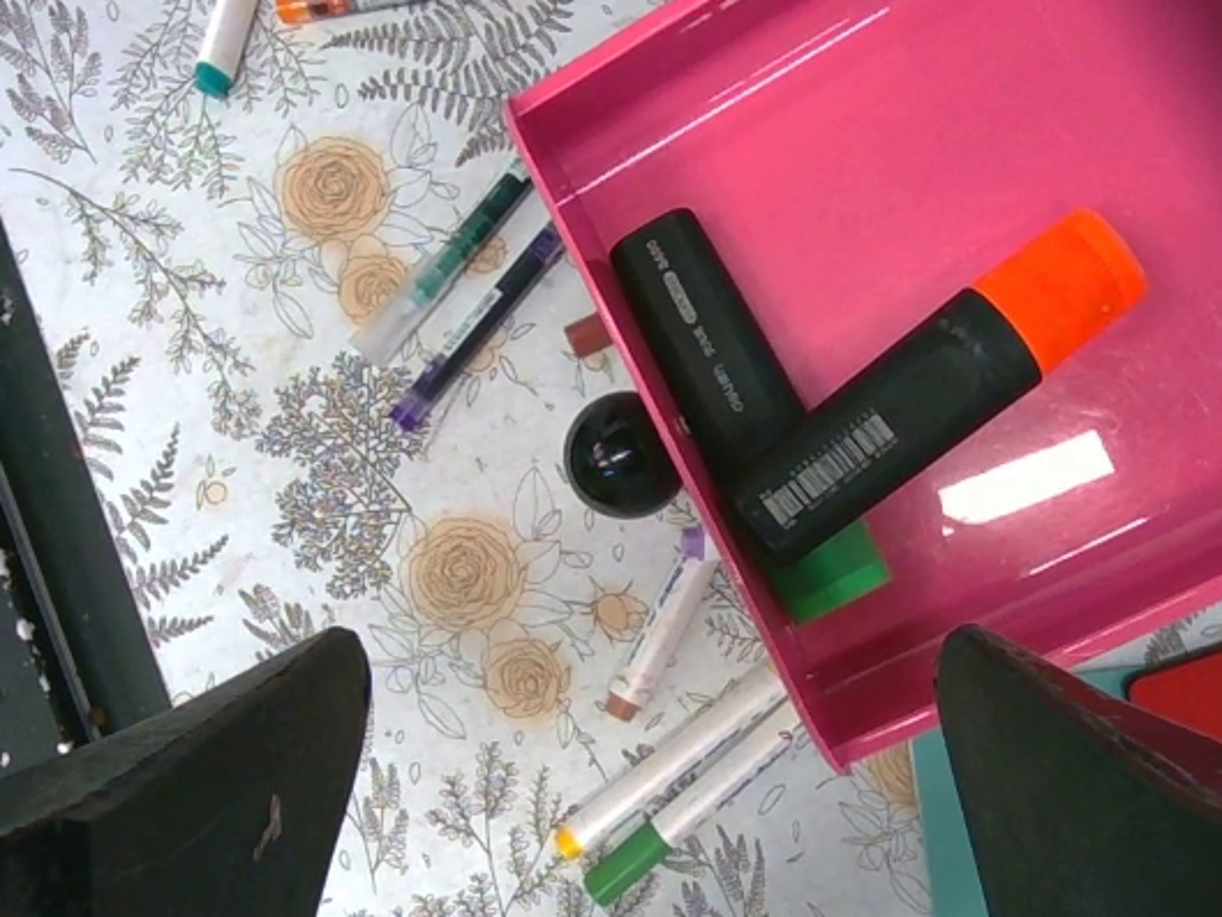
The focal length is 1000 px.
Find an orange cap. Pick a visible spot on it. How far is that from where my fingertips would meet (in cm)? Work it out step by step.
Where the fingertips would meet: pixel (650, 649), depth: about 14.9 cm
Orange cap: pixel (1066, 285), depth: about 22.2 cm
Forward = object depth - fingertip depth = 22.2 - 14.9 = 7.3 cm
Right of the fingertips: about 9.2 cm
Down from the fingertips: about -7.2 cm
Straight-line distance = sqrt(forward^2 + right^2 + down^2) = sqrt(7.3^2 + 9.2^2 + (-7.2)^2) = 13.8 cm
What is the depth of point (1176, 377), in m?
0.232
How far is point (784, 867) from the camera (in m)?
0.340
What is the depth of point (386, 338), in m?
0.347
